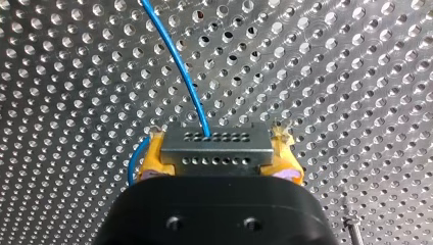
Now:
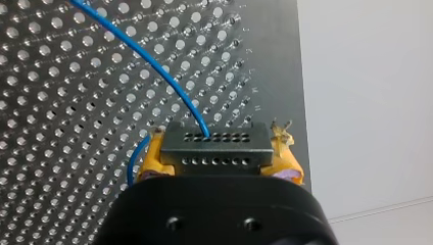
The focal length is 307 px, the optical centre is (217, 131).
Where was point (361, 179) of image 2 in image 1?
out of view
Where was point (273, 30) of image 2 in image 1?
out of view
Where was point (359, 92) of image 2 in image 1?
out of view
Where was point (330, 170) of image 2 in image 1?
out of view
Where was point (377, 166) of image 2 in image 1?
out of view
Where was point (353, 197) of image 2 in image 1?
out of view
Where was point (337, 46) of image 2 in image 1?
out of view
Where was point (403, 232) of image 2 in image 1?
out of view
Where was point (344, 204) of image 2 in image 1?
out of view
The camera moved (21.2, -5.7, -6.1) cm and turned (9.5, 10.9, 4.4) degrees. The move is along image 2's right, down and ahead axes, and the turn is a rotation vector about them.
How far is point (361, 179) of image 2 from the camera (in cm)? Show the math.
Match in image 1: out of view, so can't triangulate
Depth by eye ≈ 75.7 cm
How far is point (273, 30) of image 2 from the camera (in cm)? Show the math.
Match in image 1: out of view, so can't triangulate
Depth by eye ≈ 31.5 cm
